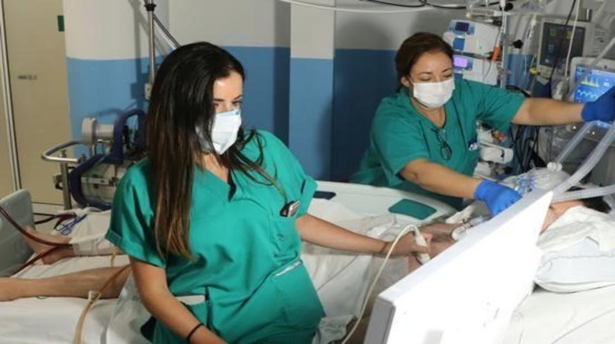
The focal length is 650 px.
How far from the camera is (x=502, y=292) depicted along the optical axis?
35.4 inches

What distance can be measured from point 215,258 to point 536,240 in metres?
0.68

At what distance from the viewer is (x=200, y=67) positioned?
1.32 m

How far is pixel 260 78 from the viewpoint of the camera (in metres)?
3.76

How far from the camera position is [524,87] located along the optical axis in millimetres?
2957

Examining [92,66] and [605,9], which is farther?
[92,66]

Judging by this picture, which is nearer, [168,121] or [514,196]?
[168,121]

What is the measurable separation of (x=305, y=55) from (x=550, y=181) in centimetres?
173

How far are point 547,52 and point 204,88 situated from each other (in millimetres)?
1790

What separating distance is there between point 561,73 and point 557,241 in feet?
3.88

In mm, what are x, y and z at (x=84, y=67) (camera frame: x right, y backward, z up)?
(-1097, -3193, 512)

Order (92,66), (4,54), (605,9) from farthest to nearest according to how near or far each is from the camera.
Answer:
1. (4,54)
2. (92,66)
3. (605,9)

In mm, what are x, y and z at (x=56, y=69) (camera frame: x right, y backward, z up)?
(-1482, -3838, 606)

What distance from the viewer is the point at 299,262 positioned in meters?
1.58

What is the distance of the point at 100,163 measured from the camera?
92.8 inches

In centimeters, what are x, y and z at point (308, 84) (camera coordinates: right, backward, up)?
(1, -335, 45)

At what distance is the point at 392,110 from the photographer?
6.97ft

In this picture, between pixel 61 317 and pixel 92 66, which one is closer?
pixel 61 317

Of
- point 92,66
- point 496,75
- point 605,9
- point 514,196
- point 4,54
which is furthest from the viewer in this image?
point 4,54

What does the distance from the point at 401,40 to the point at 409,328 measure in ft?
9.53

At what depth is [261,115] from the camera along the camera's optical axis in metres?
3.83

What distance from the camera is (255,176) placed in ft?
4.81

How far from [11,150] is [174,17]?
1325 mm
